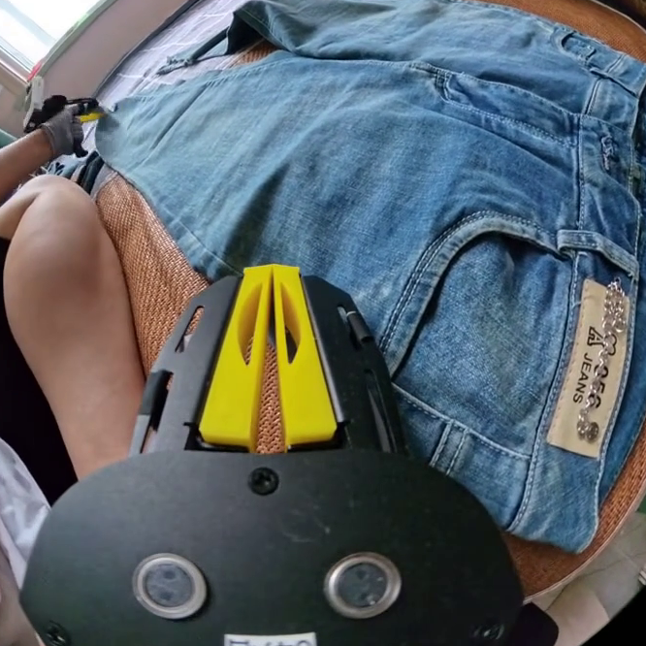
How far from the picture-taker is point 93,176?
0.381 meters

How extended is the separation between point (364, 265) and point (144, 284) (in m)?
0.216

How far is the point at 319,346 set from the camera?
8.5cm

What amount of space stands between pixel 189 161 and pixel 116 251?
0.154 meters

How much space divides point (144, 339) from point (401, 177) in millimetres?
253

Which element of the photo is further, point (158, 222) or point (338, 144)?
point (158, 222)

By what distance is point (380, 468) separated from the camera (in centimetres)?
5.4

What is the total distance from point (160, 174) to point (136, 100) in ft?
1.541

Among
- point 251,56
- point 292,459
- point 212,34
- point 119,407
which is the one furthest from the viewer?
point 212,34

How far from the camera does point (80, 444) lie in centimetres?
15.0

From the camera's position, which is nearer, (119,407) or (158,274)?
(119,407)

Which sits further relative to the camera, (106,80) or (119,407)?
(106,80)

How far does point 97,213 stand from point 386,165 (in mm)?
396

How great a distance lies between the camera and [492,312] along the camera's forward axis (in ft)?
0.438

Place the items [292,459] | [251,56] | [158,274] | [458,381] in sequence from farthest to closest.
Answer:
[251,56]
[158,274]
[458,381]
[292,459]

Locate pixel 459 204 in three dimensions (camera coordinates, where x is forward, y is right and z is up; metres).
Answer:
(0.149, 0.087, 0.069)

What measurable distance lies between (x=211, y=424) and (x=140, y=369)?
0.651 feet

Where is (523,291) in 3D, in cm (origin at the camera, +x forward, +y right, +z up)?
(13.3, 11.4, 1.3)

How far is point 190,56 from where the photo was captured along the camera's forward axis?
1.258ft

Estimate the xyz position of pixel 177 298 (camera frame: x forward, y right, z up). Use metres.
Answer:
(0.215, -0.126, 0.019)

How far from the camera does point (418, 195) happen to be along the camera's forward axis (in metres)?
0.165

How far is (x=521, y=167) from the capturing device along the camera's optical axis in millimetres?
142

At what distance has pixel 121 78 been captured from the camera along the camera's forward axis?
69.9 cm
